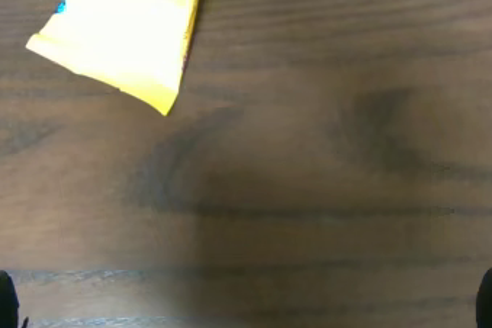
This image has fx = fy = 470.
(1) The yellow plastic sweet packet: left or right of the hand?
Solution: Left.
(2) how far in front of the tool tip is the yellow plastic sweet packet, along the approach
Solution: 0.131 meters.
